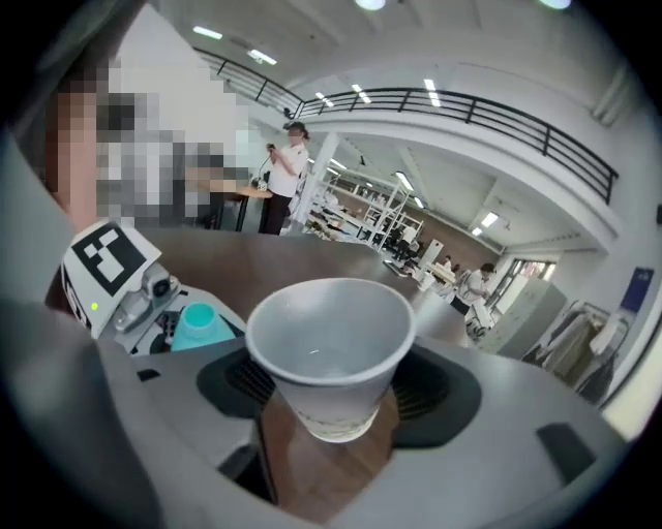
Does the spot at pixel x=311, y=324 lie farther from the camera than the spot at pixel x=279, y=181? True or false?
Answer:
false
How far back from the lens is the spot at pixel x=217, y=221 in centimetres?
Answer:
approx. 146 centimetres
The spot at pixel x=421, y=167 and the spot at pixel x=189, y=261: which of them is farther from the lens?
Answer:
the spot at pixel x=421, y=167
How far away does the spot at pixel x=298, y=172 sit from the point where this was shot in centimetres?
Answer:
approx. 172 centimetres
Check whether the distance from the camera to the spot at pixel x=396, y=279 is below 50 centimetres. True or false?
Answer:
false
